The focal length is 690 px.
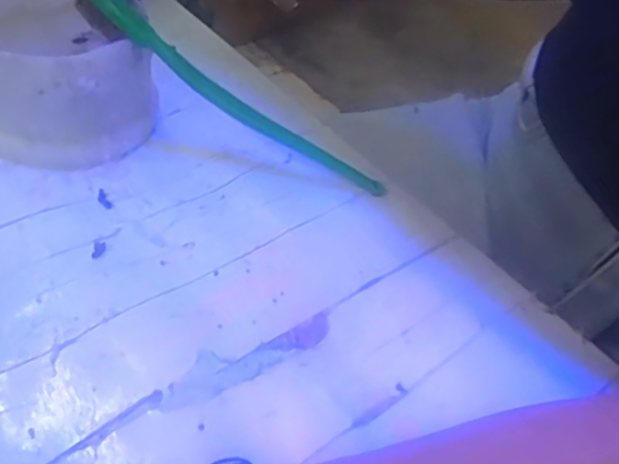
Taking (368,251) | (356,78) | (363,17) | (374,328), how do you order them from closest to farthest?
(374,328), (368,251), (356,78), (363,17)

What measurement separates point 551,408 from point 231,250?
14.5cm

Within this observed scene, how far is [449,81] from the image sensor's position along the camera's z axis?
2.14 metres

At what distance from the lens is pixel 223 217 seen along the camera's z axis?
320 millimetres

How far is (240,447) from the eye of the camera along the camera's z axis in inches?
9.25

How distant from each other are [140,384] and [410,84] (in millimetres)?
1954

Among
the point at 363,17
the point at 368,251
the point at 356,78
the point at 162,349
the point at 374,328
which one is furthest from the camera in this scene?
the point at 363,17

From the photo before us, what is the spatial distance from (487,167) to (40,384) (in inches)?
13.31

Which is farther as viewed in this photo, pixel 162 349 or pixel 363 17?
pixel 363 17

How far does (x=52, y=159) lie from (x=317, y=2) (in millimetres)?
2034

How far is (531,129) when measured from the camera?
1.373 feet

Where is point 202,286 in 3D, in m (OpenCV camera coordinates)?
(-0.045, 0.023, 0.287)

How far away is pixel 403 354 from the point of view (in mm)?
278

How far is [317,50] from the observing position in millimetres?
2112

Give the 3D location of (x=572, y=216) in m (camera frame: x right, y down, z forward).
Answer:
(0.141, -0.008, 0.386)

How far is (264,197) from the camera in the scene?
0.33 m

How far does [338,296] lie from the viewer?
294 mm

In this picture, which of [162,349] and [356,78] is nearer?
[162,349]

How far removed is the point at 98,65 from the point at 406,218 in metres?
0.16

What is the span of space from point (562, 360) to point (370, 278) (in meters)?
0.08

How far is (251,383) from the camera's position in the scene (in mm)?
255

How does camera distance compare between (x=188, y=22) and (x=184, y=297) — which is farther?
(x=188, y=22)

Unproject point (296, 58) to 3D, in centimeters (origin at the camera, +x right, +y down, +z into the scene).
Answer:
(-4.0, -52.2, 207.0)
